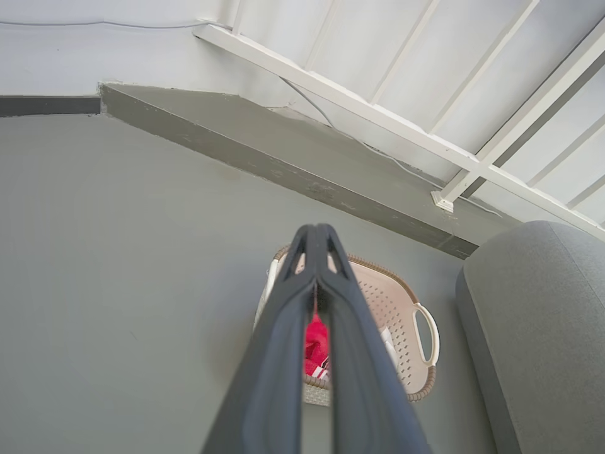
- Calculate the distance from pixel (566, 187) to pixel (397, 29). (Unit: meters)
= 0.758
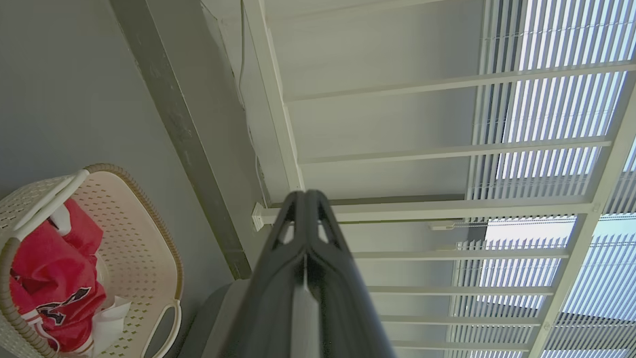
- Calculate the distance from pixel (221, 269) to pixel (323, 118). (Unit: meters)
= 0.577
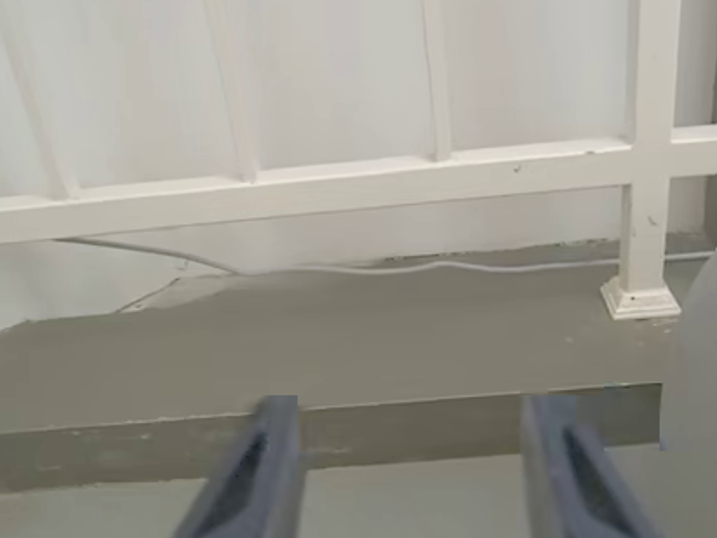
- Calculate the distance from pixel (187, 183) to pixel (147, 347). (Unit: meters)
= 0.210
